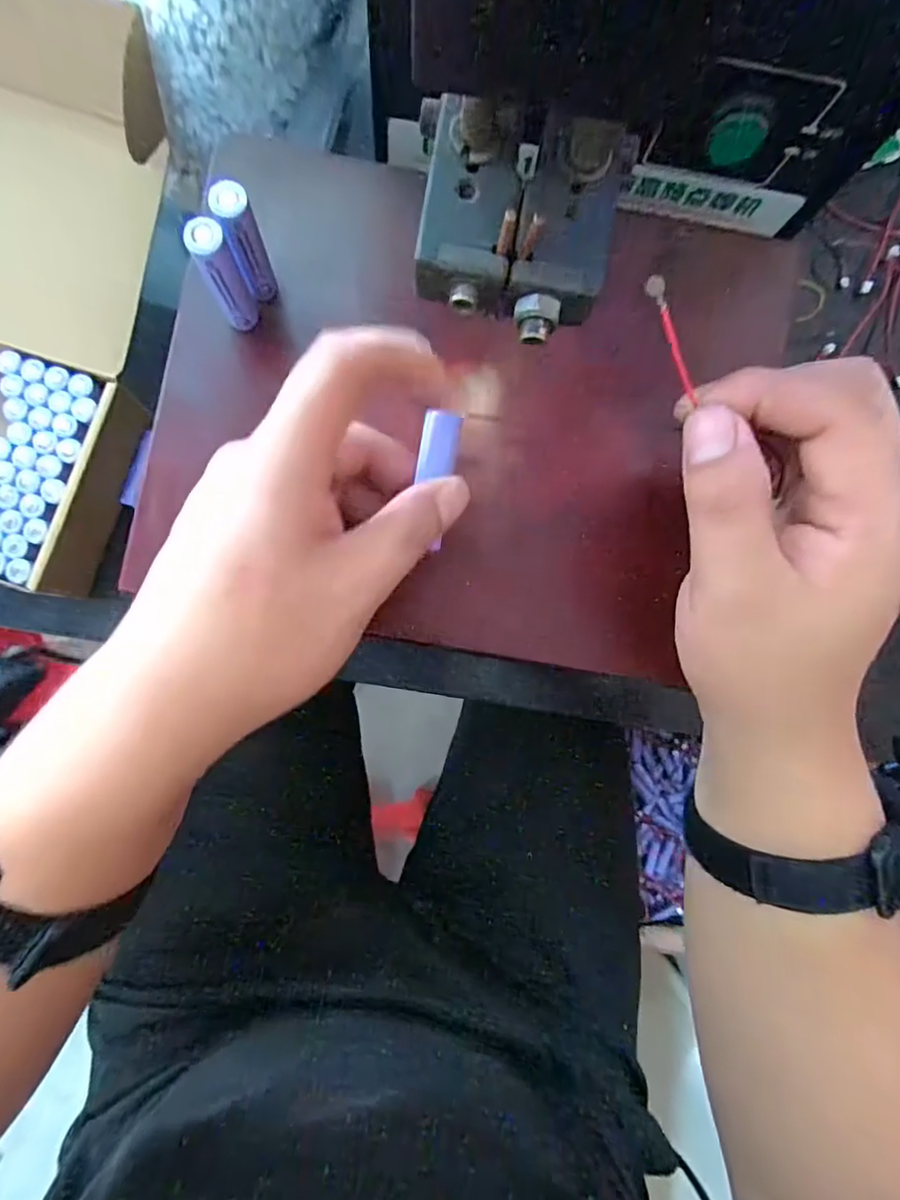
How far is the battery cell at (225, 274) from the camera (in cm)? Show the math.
Endpoints: (194, 216), (251, 331)
Actual size: about 5.1 cm
Size in pixels = sqrt((251 - 194)^2 + (331 - 216)^2) = 128 px
Focal length: about 560 px
Depth = focal length * actual size / size in pixels = 560 * 5.1 / 128 = 22.3 cm
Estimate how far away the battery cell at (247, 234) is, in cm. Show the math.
Endpoints: (217, 180), (276, 300)
Actual size: about 5.4 cm
Size in pixels = sqrt((276 - 217)^2 + (300 - 180)^2) = 134 px
Depth = focal length * actual size / size in pixels = 560 * 5.4 / 134 = 22.6 cm
